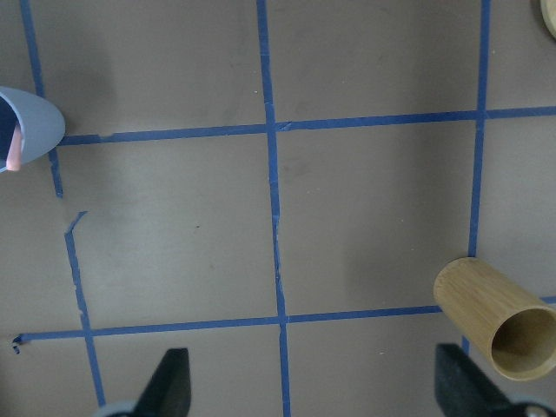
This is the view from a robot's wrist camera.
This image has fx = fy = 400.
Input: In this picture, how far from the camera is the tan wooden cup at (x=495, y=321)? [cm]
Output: ~38.3 cm.
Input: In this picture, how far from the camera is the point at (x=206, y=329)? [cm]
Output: ~51.2 cm.
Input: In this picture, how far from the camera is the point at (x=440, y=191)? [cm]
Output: ~47.7 cm.
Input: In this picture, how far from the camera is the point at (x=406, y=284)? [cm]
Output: ~50.5 cm.
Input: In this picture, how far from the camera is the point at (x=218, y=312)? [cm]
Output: ~50.7 cm.
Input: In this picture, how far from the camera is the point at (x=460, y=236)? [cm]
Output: ~49.2 cm.
